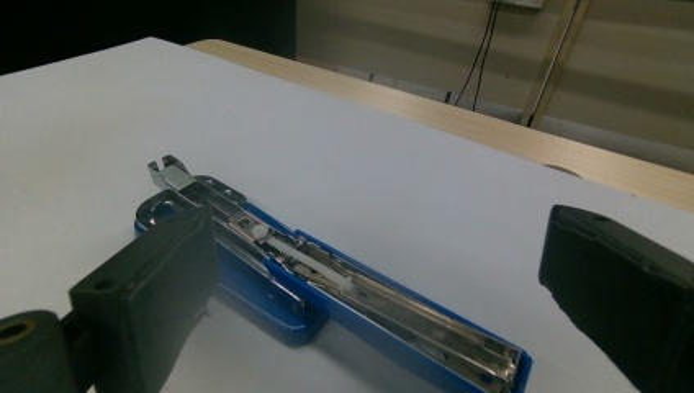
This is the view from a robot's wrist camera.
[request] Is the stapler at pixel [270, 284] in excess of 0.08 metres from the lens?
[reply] yes
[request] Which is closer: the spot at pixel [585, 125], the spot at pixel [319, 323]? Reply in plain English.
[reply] In the comparison between the spot at pixel [585, 125] and the spot at pixel [319, 323], the closer to the camera is the spot at pixel [319, 323].
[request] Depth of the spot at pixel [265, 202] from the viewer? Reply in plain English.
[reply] The spot at pixel [265, 202] lies at roughly 0.242 metres from the camera.
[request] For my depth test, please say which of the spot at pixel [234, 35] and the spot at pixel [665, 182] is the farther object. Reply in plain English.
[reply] For the spot at pixel [234, 35] versus the spot at pixel [665, 182], the deeper object is the spot at pixel [234, 35].
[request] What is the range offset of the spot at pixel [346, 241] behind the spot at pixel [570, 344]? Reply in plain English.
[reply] With the spot at pixel [570, 344] set to zero depth, the spot at pixel [346, 241] sits at 0.048 metres.
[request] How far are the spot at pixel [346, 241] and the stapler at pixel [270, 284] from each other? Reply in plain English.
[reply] The stapler at pixel [270, 284] lies at a distance from the spot at pixel [346, 241] of about 0.060 metres.
